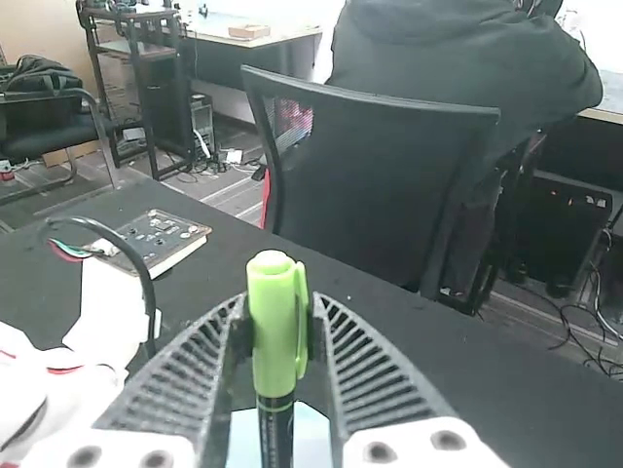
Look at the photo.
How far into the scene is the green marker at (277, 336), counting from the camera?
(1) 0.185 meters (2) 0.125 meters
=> 2
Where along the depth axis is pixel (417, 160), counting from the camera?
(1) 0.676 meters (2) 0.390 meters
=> 1
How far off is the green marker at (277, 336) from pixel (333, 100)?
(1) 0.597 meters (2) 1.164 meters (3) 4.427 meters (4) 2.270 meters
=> 1
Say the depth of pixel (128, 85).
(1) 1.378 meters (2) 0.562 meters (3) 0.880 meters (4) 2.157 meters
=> 4
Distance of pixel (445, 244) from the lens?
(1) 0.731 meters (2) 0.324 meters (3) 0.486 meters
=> 1
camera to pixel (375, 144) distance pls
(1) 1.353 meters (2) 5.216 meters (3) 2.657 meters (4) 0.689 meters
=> 4
